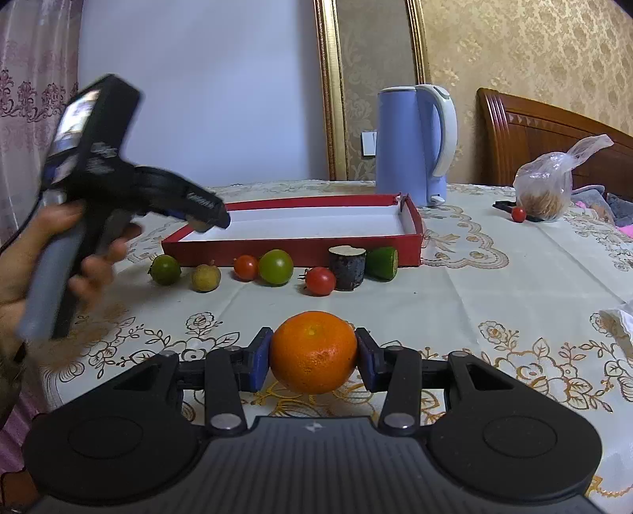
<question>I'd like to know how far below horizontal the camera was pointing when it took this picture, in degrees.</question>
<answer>~24°.</answer>
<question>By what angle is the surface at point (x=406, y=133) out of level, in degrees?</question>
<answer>~84°.</answer>
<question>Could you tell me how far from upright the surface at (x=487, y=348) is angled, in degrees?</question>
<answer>~90°.</answer>
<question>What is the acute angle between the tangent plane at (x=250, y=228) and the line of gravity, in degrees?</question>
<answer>~90°.</answer>
